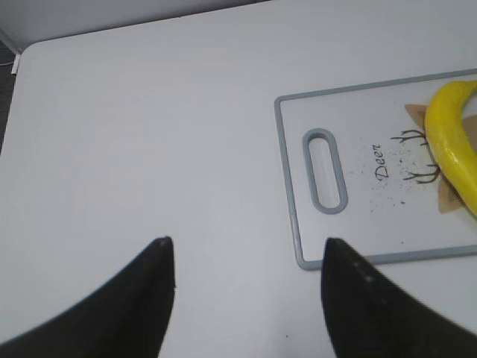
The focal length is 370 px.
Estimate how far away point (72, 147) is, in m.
0.50
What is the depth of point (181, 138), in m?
0.49
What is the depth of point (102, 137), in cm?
50.3
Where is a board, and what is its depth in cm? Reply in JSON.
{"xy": [365, 183], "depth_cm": 42.2}
